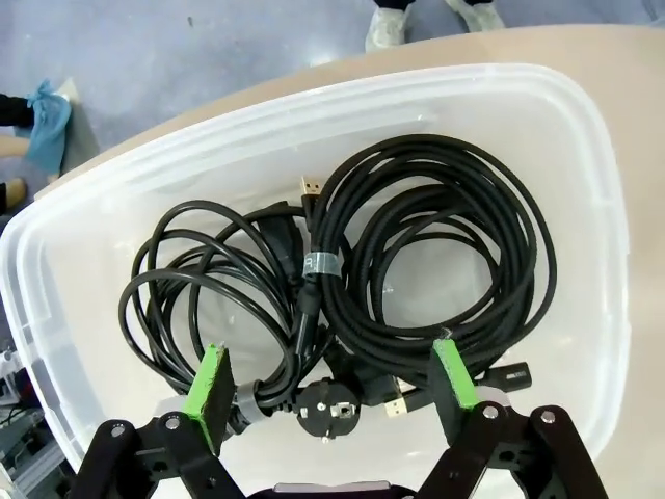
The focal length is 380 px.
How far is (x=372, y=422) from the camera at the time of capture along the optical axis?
28.2cm

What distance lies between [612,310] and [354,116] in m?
0.15

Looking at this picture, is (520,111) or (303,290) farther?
(303,290)

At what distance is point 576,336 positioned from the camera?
0.26 m

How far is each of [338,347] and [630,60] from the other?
1.095 feet

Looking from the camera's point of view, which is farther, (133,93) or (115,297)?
(133,93)

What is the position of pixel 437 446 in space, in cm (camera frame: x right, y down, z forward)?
(9.0, 16.0, 28.1)

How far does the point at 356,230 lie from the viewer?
237 mm

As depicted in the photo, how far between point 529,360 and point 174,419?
26.4 centimetres

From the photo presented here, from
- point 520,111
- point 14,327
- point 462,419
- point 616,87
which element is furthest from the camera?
point 616,87

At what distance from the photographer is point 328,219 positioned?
0.20 m

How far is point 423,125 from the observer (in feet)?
0.60

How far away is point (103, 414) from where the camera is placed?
21.8 cm

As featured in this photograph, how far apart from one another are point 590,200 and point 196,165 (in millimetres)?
186

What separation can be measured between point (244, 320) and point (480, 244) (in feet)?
0.56

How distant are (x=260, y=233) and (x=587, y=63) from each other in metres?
0.28

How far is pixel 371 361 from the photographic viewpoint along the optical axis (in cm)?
20.1

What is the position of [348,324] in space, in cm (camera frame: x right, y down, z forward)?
(0.9, 3.7, 19.9)

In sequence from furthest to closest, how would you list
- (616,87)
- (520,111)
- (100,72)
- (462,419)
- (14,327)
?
(100,72) > (616,87) > (14,327) > (520,111) > (462,419)

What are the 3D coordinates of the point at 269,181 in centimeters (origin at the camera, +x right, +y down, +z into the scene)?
(-3.8, -4.6, 23.0)

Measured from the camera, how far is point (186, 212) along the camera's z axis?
240mm

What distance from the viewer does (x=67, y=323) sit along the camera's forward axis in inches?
8.27

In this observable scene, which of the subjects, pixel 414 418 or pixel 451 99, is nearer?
pixel 451 99
